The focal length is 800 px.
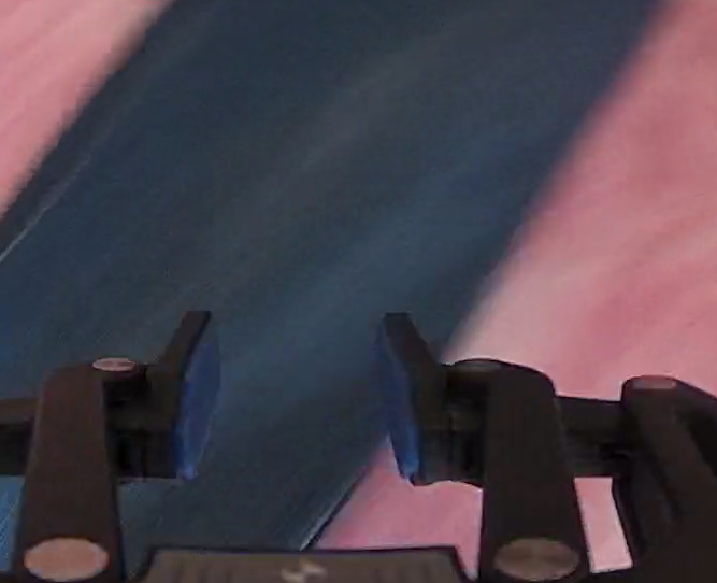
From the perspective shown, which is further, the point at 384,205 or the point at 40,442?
the point at 384,205

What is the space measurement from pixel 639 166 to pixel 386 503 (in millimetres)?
167

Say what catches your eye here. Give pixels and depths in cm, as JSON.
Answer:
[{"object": "jeans", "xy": [425, 11], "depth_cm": 33.5}]

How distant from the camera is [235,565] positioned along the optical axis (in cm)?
6.8

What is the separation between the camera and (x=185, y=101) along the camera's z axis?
32.2 centimetres

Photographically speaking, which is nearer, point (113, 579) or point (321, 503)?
point (113, 579)

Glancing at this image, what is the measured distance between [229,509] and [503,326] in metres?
0.116

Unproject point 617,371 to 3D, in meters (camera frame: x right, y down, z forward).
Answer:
(0.094, 0.031, 0.284)

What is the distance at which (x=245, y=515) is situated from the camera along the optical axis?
265mm

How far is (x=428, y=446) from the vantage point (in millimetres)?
106

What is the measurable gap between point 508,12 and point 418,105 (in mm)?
64

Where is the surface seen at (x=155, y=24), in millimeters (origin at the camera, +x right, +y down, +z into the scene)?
(-91, -118, 339)

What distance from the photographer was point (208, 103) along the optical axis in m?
0.322

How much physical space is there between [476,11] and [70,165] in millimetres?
186

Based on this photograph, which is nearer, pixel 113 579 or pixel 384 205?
pixel 113 579

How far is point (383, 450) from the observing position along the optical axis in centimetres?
27.4

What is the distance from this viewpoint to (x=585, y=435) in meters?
0.098

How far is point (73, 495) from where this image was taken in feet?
0.244
